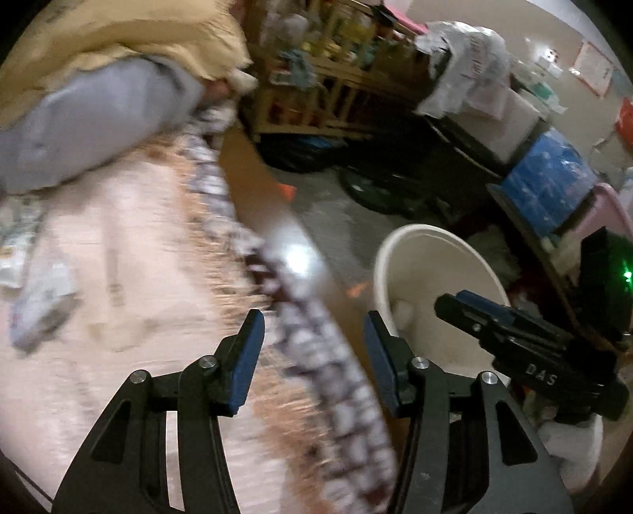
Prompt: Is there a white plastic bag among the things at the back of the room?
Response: Yes, there is.

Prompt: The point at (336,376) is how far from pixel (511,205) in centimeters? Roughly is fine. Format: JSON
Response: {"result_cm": 92}

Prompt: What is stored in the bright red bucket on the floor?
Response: The bucket on the floor is white or cream, not bright red, and its contents can't be made out clearly.

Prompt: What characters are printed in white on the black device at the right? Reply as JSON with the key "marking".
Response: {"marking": "D435"}

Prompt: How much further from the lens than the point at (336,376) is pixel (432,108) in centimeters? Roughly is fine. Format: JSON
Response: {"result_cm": 54}

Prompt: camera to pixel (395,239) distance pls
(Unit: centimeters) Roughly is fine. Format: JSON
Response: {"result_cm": 29}

